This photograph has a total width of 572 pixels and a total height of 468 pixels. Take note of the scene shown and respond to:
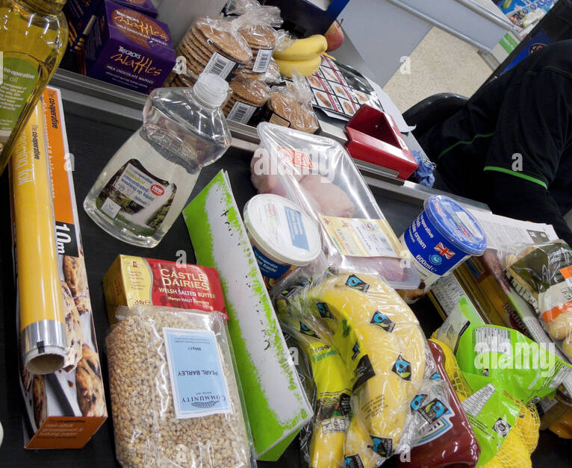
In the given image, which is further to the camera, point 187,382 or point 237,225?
point 237,225

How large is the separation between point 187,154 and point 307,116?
0.76 metres

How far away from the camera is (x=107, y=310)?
3.10 ft

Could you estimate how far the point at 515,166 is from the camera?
2116 mm

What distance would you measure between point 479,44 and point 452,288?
322 cm

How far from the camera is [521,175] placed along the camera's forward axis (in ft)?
6.87

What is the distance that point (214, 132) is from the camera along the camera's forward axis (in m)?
1.06

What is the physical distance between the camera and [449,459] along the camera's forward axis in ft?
3.21

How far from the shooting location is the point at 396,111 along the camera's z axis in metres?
2.46

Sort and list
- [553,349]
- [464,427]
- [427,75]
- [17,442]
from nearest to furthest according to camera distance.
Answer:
[17,442] → [464,427] → [553,349] → [427,75]

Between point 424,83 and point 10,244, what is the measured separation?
14.6 feet

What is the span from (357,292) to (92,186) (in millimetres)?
501

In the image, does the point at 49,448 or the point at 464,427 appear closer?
the point at 49,448

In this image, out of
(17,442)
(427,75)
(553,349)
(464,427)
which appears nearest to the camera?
(17,442)

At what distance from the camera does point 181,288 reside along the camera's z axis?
936mm

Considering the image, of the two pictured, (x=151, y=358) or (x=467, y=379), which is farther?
(x=467, y=379)

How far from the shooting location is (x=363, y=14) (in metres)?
3.47

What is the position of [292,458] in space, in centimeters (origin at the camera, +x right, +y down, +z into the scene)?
(1, 35, 98)

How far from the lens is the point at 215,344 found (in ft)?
2.97

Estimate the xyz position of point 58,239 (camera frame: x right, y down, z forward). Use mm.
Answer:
(-309, 6, 849)

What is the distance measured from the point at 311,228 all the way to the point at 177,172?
10.8 inches

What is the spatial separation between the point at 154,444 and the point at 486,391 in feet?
1.98

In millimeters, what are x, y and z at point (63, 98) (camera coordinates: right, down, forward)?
(-434, -267, 1203)
